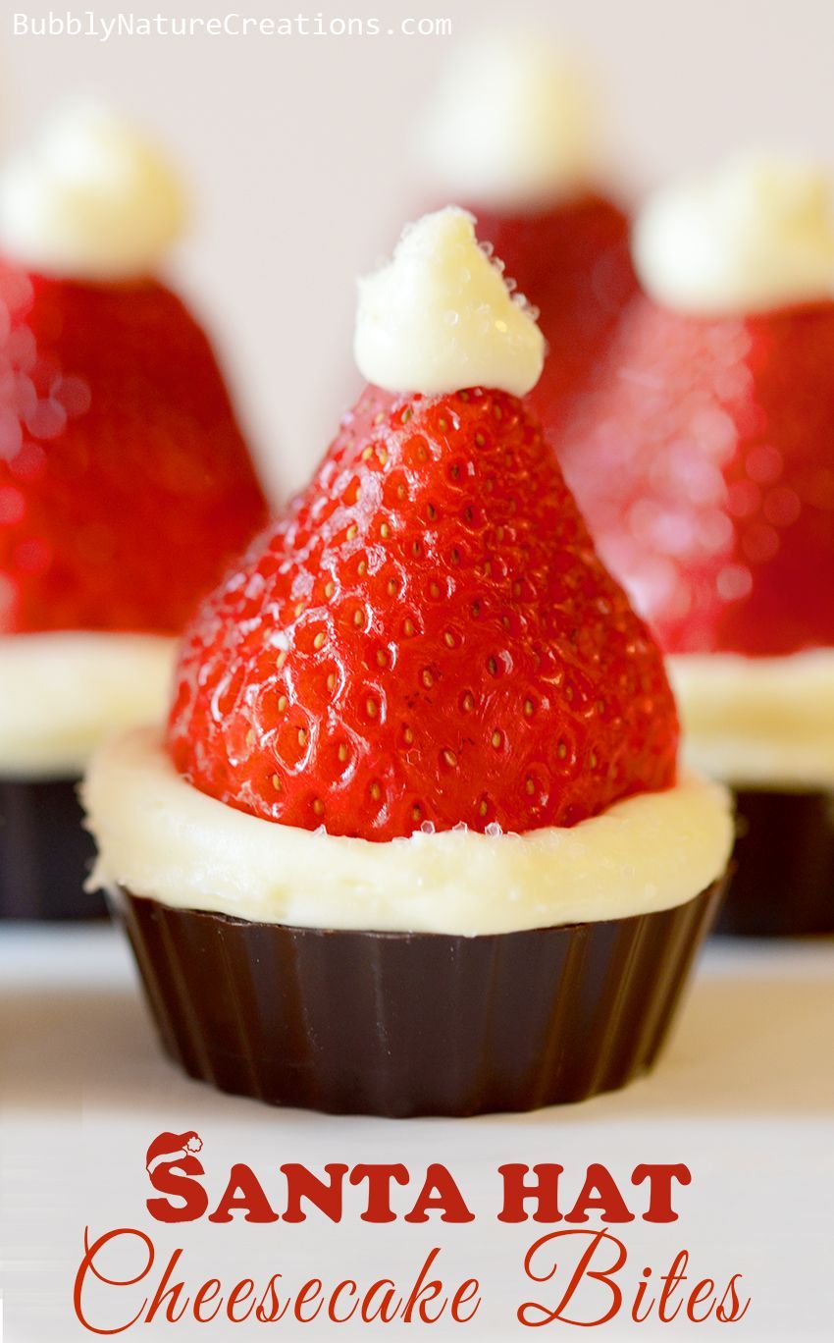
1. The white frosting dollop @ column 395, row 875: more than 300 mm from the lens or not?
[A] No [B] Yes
A
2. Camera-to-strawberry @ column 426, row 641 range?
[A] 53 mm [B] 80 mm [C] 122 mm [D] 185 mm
D
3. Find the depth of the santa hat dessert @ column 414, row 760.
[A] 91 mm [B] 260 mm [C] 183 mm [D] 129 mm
C
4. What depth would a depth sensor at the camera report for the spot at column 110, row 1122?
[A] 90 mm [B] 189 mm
B
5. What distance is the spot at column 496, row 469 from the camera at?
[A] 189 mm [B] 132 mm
A
